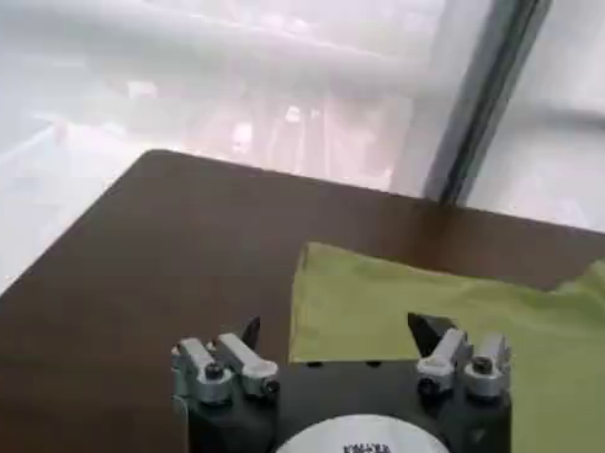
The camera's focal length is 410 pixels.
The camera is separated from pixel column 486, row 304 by 40 cm.
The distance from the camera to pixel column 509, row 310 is 40 cm.
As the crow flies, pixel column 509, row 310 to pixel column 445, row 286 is 7 cm.
